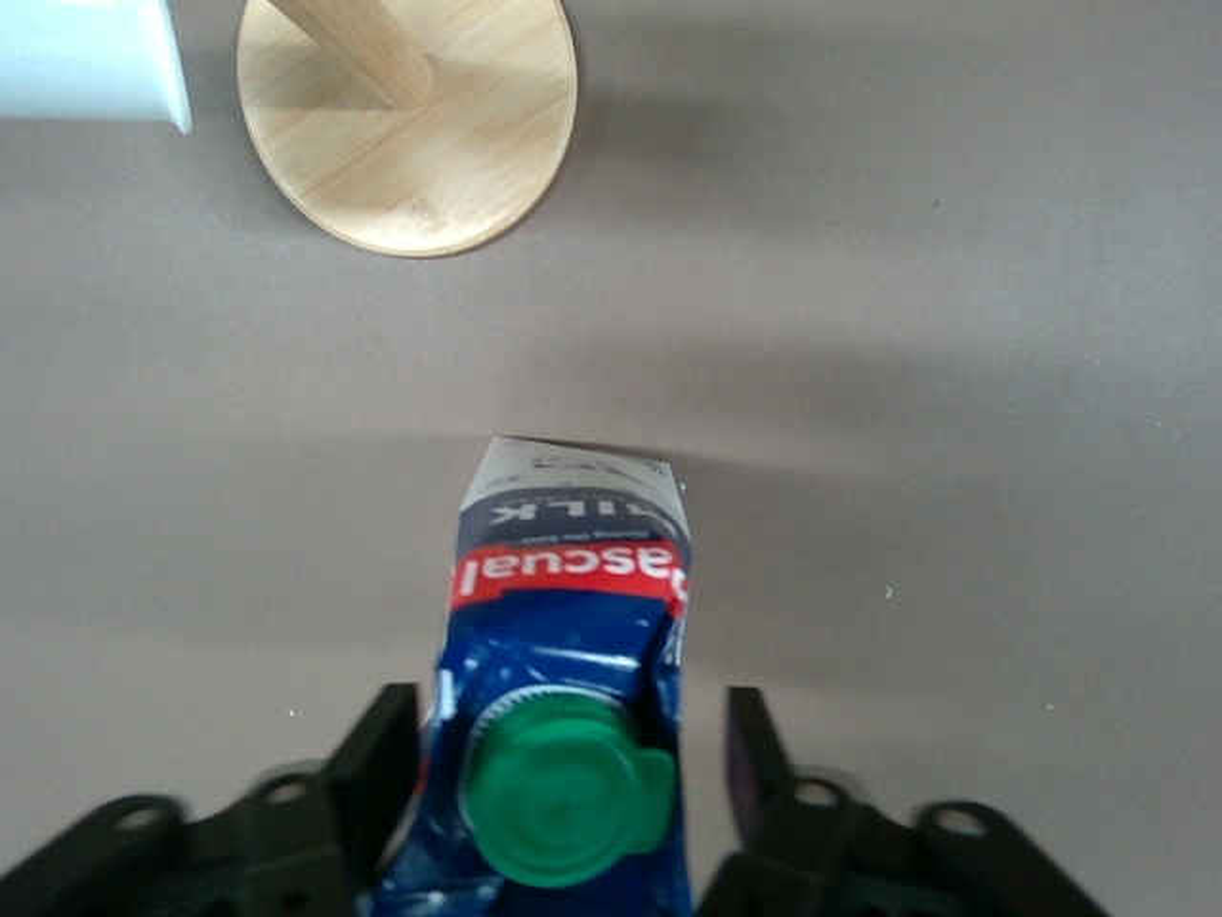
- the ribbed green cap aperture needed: 33 mm
